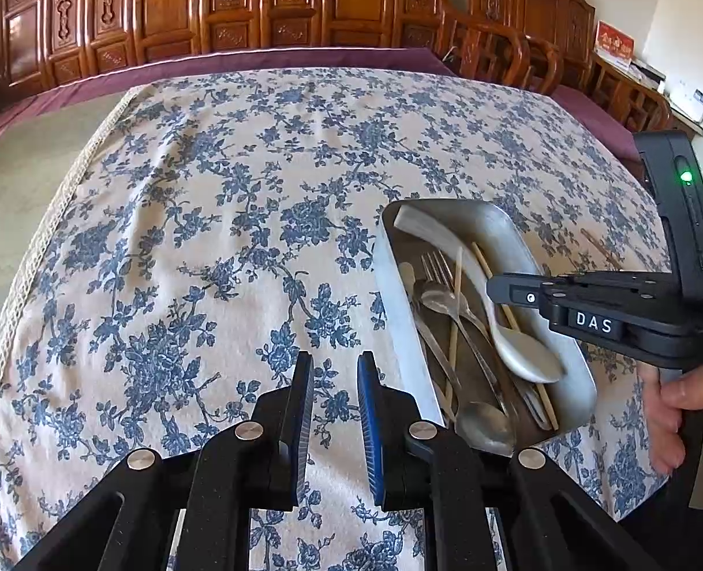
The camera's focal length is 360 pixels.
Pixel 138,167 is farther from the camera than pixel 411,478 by 30 centimetres.
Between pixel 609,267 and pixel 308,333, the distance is 36 centimetres.
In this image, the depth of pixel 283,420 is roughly 9 centimetres.
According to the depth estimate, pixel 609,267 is 35 centimetres from the camera.
